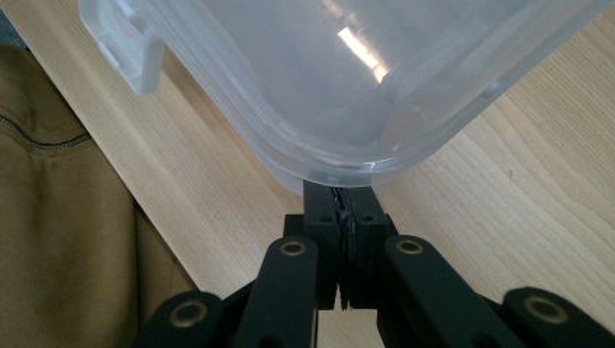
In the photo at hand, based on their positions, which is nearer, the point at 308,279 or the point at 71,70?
the point at 308,279

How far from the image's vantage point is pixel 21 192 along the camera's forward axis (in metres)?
0.198

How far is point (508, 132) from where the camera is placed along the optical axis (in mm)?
224

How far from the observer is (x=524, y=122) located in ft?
0.736

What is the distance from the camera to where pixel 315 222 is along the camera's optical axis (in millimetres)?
80

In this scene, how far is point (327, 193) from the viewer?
10.0cm

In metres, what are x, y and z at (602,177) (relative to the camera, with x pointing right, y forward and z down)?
(0.204, 0.217, 0.003)

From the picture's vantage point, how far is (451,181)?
8.67 inches

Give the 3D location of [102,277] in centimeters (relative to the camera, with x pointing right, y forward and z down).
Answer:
(-14.7, 22.4, 7.4)

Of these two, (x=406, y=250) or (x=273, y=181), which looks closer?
(x=406, y=250)

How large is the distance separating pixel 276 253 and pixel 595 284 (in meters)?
0.247

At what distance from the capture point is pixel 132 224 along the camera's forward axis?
24.7cm

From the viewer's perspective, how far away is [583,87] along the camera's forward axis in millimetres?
226

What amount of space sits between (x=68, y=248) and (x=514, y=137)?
324 mm

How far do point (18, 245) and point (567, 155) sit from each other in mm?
360

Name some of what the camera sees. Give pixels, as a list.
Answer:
- box (348, 71)

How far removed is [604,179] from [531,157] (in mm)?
50

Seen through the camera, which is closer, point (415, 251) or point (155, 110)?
point (415, 251)
